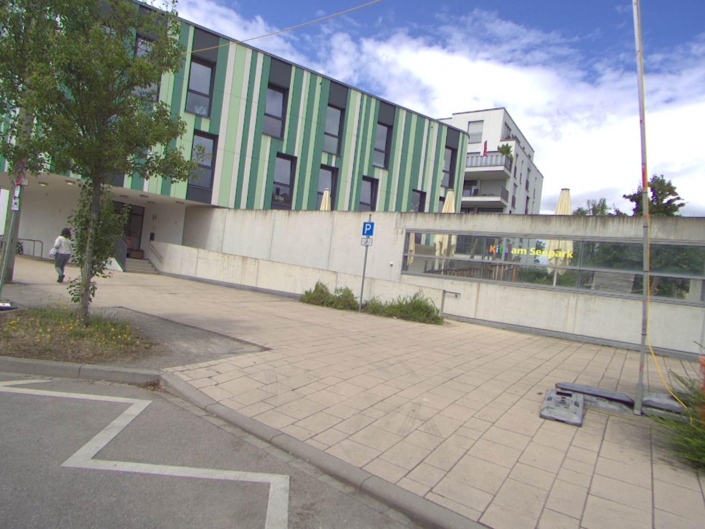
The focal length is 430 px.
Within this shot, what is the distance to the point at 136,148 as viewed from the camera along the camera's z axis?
636 centimetres

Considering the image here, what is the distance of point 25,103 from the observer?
5234mm

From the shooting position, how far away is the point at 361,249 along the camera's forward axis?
53.1ft

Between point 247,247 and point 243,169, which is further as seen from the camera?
point 243,169

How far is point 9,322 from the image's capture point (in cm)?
629

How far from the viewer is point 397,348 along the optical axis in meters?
7.93

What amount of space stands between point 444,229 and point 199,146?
9.35 metres

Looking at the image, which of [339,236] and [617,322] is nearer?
[617,322]

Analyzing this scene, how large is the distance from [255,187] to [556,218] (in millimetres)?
14484

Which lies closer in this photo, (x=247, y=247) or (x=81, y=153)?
(x=81, y=153)

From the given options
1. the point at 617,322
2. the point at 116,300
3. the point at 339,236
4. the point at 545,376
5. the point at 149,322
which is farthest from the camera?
the point at 339,236

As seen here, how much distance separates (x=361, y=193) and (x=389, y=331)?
53.8 feet

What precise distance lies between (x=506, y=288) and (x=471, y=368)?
7.00 m

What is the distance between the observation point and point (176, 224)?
74.6 feet

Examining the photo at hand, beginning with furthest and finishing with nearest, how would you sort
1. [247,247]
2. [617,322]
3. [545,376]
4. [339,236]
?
[247,247] → [339,236] → [617,322] → [545,376]

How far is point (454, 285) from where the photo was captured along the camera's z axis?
555 inches

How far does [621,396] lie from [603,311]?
731 cm

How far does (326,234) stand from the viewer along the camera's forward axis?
17.1 meters

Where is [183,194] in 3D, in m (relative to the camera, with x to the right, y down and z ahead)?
(-7.83, -3.10, 20.02)

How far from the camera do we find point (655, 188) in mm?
5189

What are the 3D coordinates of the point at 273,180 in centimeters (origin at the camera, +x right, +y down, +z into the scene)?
(-409, -415, 2246)

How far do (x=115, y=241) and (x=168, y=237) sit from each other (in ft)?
57.3

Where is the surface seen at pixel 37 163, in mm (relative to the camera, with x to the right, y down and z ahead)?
(-4804, -1483, 6585)
